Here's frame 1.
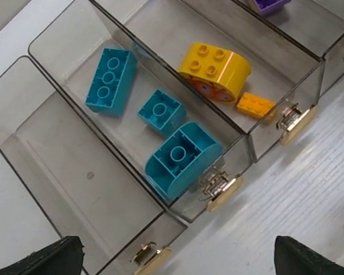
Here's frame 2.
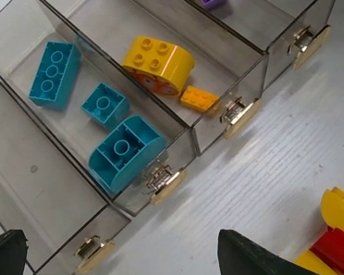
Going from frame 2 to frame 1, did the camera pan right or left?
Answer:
left
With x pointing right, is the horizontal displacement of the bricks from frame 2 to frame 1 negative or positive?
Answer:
positive
